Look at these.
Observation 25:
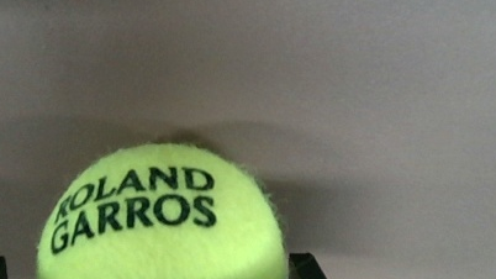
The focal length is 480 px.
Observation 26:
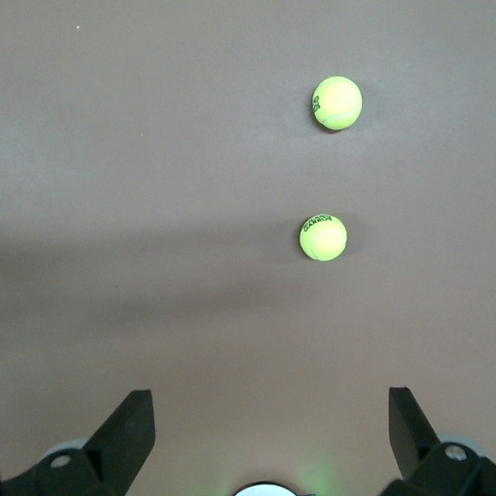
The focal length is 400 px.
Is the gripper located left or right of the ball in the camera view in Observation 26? left
